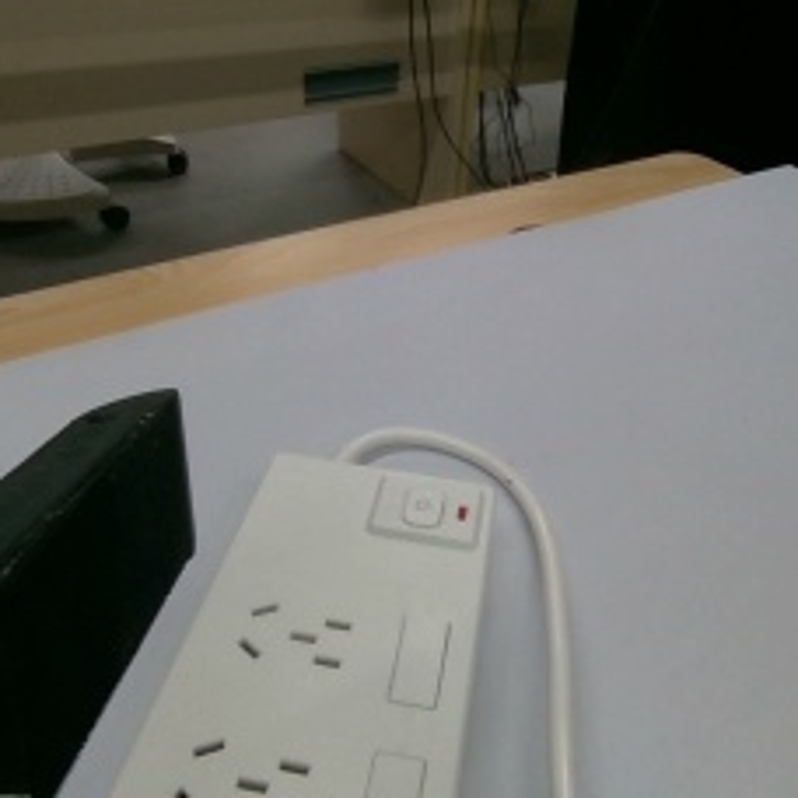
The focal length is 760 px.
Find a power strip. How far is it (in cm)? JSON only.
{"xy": [313, 698], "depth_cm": 21.1}
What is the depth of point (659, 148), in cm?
137.8
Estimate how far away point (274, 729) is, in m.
0.204
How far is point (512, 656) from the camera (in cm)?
25.5
